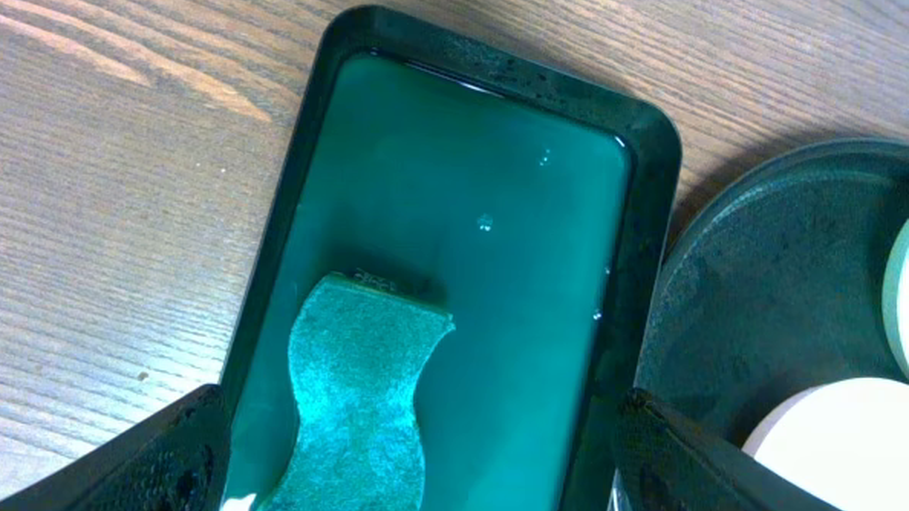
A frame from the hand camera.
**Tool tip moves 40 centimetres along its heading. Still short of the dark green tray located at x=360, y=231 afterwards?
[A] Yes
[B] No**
B

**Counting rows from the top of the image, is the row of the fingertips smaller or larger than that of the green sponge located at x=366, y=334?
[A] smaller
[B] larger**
B

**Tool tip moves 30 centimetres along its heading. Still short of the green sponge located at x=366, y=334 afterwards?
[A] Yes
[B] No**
B

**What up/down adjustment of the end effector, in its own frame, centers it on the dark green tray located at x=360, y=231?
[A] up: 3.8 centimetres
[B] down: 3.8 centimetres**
B

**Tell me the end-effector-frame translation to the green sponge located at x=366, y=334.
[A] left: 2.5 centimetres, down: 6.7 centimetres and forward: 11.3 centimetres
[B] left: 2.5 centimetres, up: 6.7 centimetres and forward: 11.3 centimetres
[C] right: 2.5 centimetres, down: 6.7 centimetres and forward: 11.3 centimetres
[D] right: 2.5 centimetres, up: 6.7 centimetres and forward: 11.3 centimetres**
A

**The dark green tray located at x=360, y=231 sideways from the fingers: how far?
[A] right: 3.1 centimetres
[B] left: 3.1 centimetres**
B

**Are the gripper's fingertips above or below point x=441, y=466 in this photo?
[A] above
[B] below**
A

